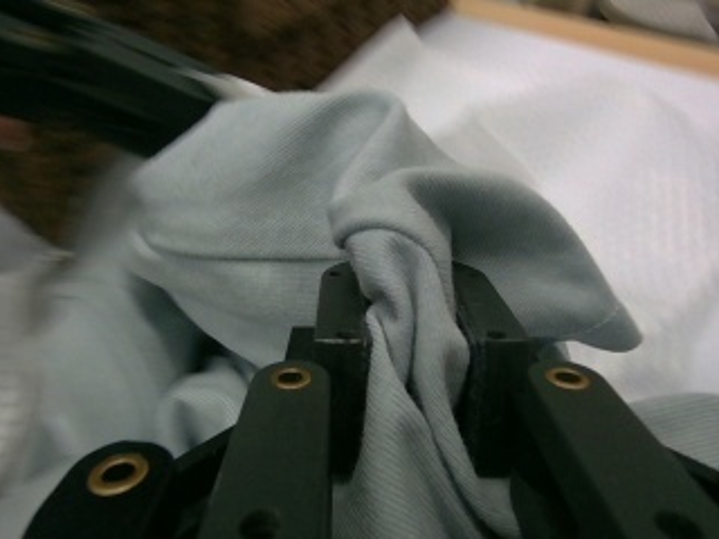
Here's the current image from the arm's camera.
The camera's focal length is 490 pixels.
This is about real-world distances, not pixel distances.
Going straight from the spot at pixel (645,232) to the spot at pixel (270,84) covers 0.230 m.
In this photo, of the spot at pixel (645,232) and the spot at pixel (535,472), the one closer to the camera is the spot at pixel (535,472).
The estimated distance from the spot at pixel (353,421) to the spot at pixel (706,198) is 0.253 m.
